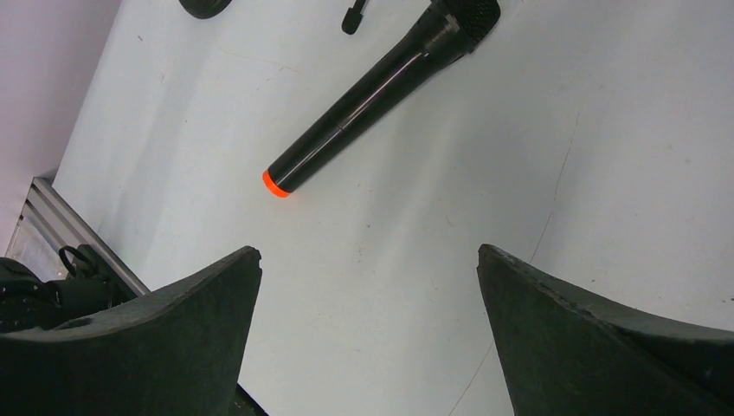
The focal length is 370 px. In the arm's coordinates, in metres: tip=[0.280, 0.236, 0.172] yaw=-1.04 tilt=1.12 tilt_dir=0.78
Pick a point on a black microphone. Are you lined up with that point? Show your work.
Black microphone: pixel (454, 25)
Spot straight below the gripper: (465, 263)
Gap right in the image ≈ 0.013 m, ignoring height (the point only appears left of the landing spot because of the viewpoint)
Gap up in the image ≈ 0.166 m
Image right, in the arm's axes = (cos(yaw), sin(yaw)) = (cos(-1.04), sin(-1.04)) = (0.506, -0.862)
Image up, in the arm's axes = (-sin(yaw), cos(yaw)) = (0.862, 0.506)
Move = gap right × image right + gap up × image up = 0.013 × (0.506, -0.862) + 0.166 × (0.862, 0.506) = (0.150, 0.073) m
Target = tip + move = (0.280, 0.236) + (0.150, 0.073) = (0.430, 0.309) m
Length of the move = √(0.150² + 0.073²) = 0.167 m
Lined up (within 0.02 m)? 0.167 ≥ 0.02, so no
